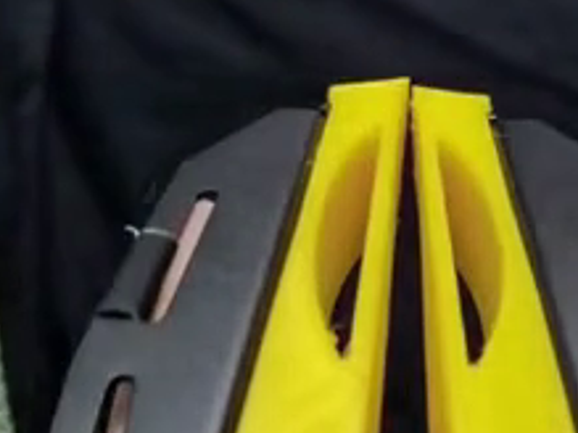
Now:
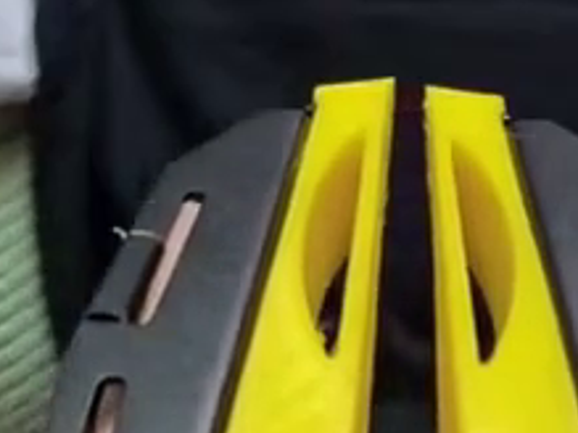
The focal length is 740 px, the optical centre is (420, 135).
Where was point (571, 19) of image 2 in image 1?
[534, 104]
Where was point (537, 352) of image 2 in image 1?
moved
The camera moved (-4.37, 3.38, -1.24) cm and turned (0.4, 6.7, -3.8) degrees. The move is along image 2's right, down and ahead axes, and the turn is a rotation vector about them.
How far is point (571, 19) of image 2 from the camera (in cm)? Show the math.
Same point in image 1: (534, 104)
Lens distortion: small
With the camera's turn undone = (534, 104) rotated by (-0.4, -6.7, 3.8) degrees = (448, 114)
Parallax in x = 448 - 571 = -123 px
Pixels from centre = 448 - 420 = 28 px
Depth = (focal length * move right - pixels from centre * move ahead) / parallax = (740 * (-4.37) - 28 * (-1.24)) / (-123) = (-3233.8 - (-34.72)) / (-123) = -3199.08 / (-123) = 26.0 cm
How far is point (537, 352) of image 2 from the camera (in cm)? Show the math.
Same point in image 1: it moved, so can't triangulate
Depth: about 8.1 cm
